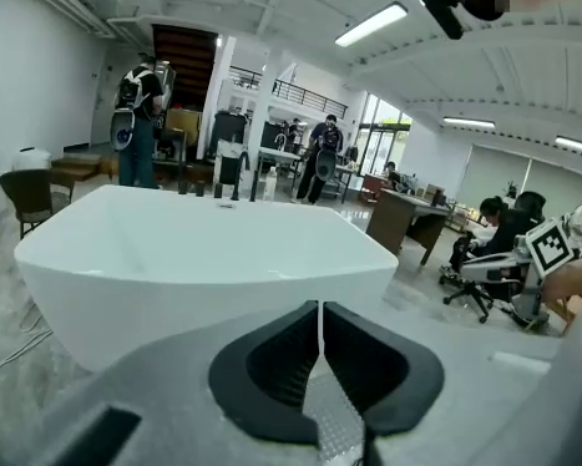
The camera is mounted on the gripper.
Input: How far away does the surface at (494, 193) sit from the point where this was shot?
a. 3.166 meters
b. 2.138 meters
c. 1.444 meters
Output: a
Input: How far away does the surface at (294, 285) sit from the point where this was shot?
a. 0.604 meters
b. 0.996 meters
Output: a
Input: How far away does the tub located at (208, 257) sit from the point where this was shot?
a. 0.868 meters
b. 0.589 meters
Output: b
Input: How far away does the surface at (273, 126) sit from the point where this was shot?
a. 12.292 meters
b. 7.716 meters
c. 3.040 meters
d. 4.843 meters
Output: c
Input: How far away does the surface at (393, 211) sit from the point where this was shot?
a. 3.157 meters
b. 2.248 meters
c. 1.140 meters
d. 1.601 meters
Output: d
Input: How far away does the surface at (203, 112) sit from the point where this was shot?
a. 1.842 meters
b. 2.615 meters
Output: b
